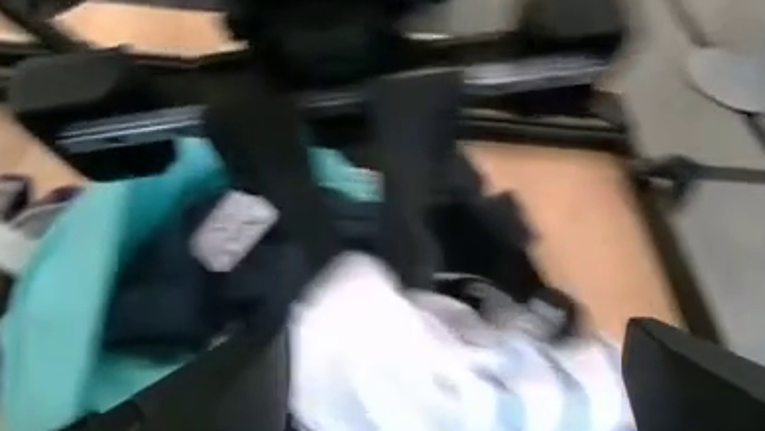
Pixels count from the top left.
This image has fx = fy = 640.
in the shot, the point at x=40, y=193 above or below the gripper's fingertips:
above
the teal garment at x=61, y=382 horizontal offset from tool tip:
left: 7.9 inches
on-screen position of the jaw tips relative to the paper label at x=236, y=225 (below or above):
below
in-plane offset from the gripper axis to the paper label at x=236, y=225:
left: 4.4 inches and down: 2.8 inches
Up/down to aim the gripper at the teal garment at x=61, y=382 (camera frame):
down
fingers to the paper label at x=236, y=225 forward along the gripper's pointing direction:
10.9 inches
